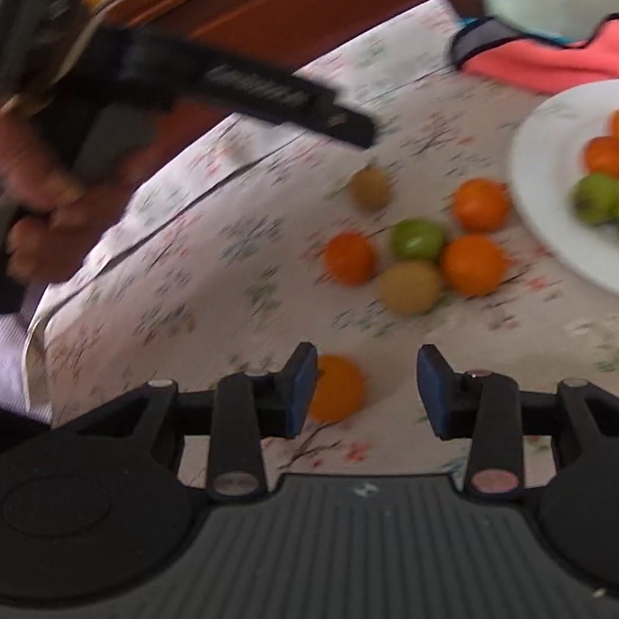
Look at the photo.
(1) Which is horizontally closer to the image's left edge, the orange at pixel 474,261 or the green fruit at pixel 595,195?
Solution: The orange.
(2) If a vertical crop line were drawn between the green fruit at pixel 595,195 and the orange at pixel 474,261, which side, left or right, should you keep to retain the green fruit at pixel 595,195?
Solution: Right.
(3) As a diptych made by cutting this image in two, which panel omits the part of the white plate at pixel 599,254, left or right?
Solution: Left.
(4) Which vertical line of a 3x3 composition grid lies farther from the white plate at pixel 599,254: right or left?
Solution: Left.
